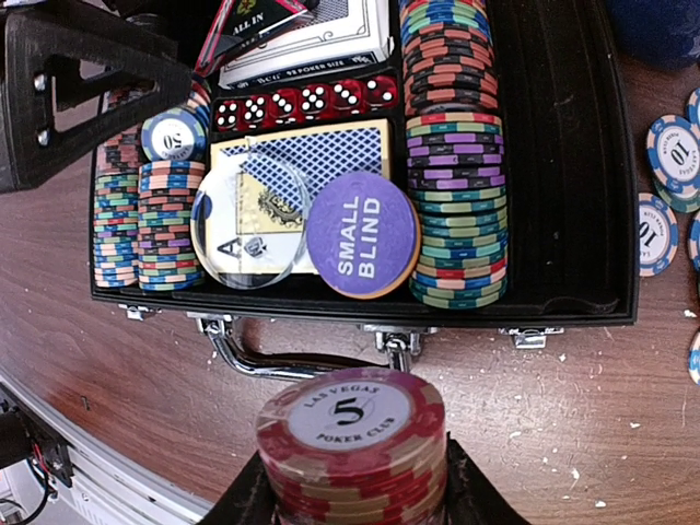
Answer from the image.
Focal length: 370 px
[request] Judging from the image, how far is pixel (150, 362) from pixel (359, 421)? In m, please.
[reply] about 0.220 m
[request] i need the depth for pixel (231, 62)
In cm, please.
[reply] about 16.8 cm
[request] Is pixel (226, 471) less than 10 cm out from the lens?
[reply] nope
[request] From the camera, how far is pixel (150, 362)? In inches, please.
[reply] about 9.0 in
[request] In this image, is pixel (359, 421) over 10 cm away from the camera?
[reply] nope
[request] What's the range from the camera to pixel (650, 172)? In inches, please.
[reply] about 5.5 in
